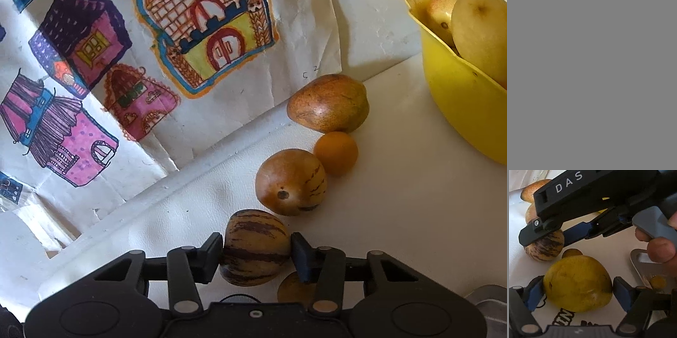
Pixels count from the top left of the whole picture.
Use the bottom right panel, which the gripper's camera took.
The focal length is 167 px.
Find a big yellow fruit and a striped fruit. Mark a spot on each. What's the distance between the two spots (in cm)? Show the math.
Big yellow fruit: at (577, 284), depth: about 12.6 cm
Striped fruit: at (545, 247), depth: about 16.7 cm
Gap across the image: about 4.3 cm
Depth gap = 16.7 - 12.6 = 4.1 cm
Total distance = sqrt(gap across the image^2 + depth gap^2) = sqrt(4.3^2 + 4.1^2) = 5.9 cm
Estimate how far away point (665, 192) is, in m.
0.11
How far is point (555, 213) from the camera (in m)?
0.12
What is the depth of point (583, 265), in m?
0.13
